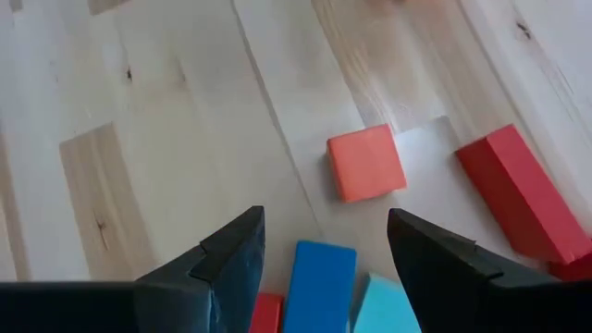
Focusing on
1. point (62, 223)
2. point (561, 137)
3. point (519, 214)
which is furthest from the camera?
point (62, 223)

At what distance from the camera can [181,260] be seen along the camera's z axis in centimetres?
6.6

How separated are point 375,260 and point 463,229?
0.048 meters

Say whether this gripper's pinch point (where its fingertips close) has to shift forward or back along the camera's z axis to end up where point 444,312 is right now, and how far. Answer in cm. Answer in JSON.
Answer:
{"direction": "back", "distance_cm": 3.7}

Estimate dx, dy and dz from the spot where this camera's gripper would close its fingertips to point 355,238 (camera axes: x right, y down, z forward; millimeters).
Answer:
(18, 18, 49)

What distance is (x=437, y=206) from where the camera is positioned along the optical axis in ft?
0.512

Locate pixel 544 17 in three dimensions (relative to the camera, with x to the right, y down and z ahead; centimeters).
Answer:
(13.3, -8.3, 16.3)

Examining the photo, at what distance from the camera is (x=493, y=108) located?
159 mm

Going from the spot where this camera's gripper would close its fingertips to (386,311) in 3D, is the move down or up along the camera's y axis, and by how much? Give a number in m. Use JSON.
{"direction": "down", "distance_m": 0.047}

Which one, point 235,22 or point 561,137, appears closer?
point 561,137

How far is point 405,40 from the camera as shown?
0.556 feet

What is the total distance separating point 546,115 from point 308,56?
131 millimetres

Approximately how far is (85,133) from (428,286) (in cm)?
20.4

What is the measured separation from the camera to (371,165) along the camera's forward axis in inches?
5.26

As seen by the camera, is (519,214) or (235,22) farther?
(235,22)

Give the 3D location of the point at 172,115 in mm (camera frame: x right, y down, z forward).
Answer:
(-77, -32, 179)

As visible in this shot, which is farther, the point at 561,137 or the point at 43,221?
the point at 43,221

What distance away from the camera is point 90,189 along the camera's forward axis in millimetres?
179

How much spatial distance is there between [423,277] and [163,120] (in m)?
0.162

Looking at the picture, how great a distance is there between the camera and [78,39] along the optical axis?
0.634 ft

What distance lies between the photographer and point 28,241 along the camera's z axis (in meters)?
0.179

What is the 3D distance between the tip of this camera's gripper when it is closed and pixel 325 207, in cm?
5.3

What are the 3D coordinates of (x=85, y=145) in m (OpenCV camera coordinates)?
(-0.132, -0.014, 0.183)

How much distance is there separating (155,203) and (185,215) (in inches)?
0.77

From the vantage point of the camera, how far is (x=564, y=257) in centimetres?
12.0

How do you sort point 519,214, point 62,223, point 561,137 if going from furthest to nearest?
point 62,223
point 561,137
point 519,214

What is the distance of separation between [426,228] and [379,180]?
0.047m
